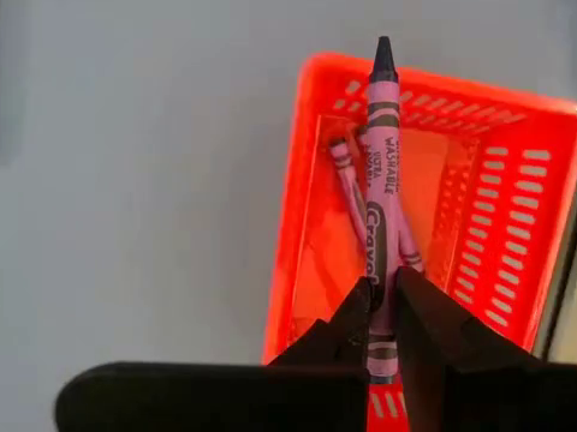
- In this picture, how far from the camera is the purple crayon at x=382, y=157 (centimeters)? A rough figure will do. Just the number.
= 10
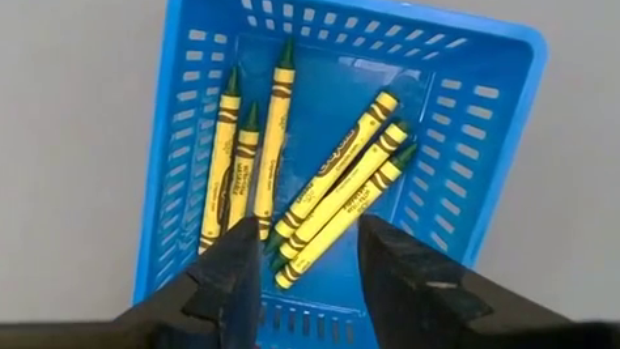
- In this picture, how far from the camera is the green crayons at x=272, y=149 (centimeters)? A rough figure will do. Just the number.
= 18
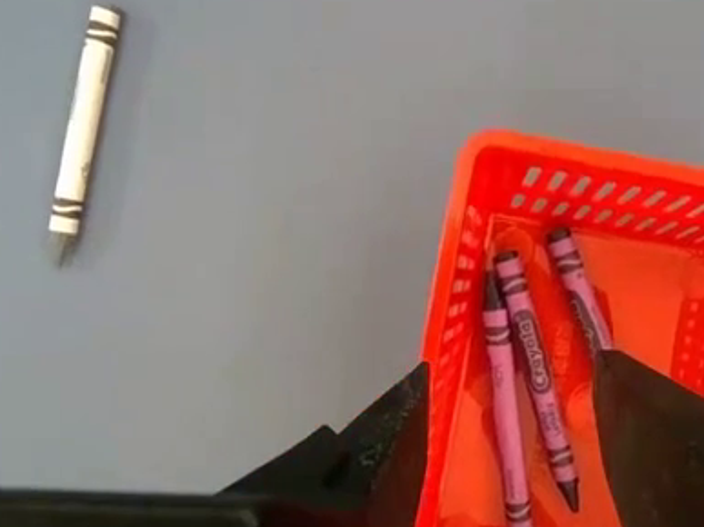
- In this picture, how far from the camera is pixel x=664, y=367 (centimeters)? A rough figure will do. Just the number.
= 19
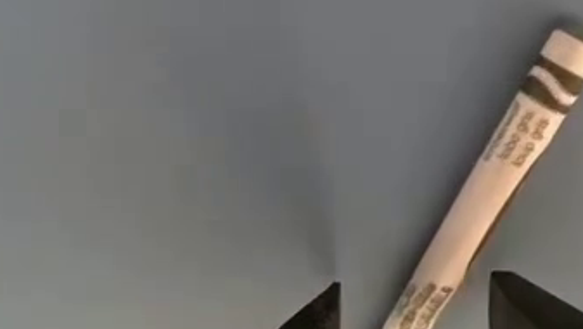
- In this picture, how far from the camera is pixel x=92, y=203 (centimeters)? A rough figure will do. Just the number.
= 11
